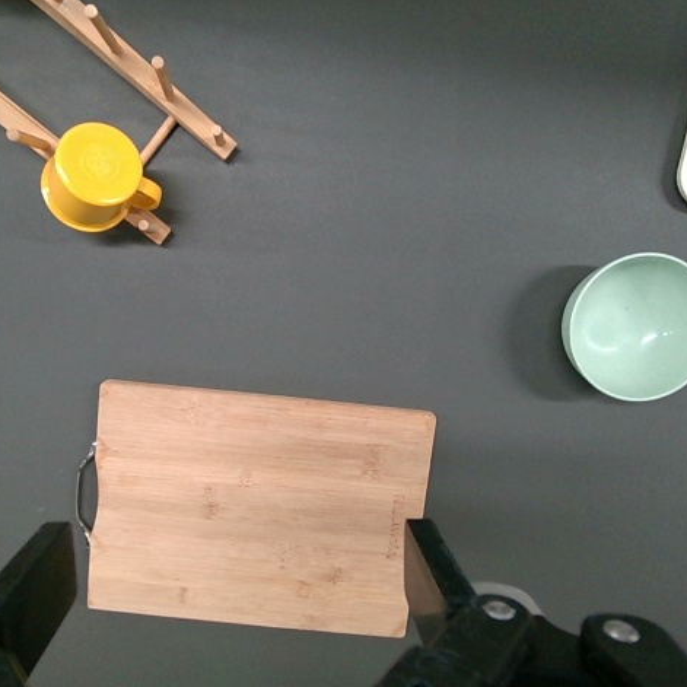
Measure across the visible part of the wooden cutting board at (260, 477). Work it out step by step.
True size ~ 23.9 cm
Opposite edges: (246, 624), (268, 396)
Size in pixels = sqrt((268 - 246)**2 + (624 - 396)**2) = 229 px
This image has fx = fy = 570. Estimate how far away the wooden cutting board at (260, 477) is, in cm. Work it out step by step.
Distance = focal length * true size / size in pixels = 570 * 23.9 / 229 = 59.5 cm
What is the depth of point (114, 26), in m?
0.523
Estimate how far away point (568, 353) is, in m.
0.525
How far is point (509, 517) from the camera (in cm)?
57.7
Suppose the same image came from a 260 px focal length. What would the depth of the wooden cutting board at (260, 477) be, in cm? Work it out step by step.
Distance = focal length * true size / size in pixels = 260 * 23.9 / 229 = 27.1 cm
